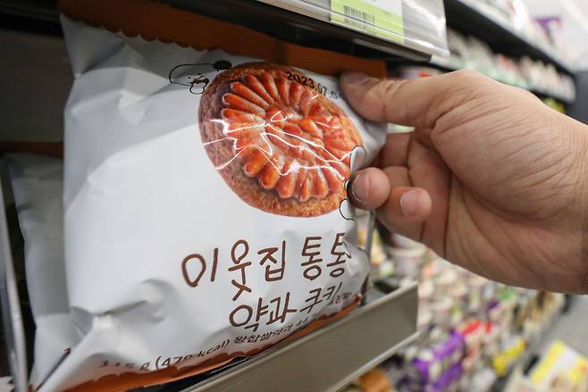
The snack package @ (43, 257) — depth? It's 255 mm away.
